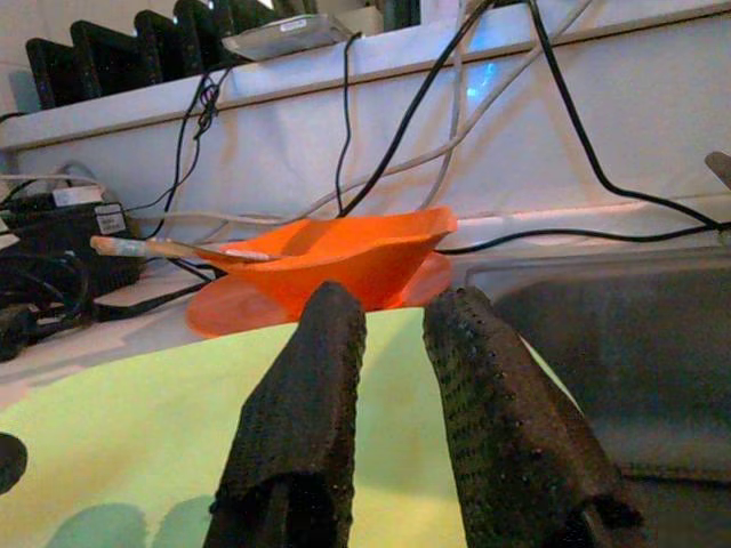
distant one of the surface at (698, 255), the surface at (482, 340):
the surface at (698, 255)
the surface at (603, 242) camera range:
18.0 inches
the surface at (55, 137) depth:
24.8 inches
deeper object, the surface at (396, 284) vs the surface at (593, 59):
the surface at (593, 59)
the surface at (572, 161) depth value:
18.4 inches
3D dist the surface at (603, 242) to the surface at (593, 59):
7.0 inches
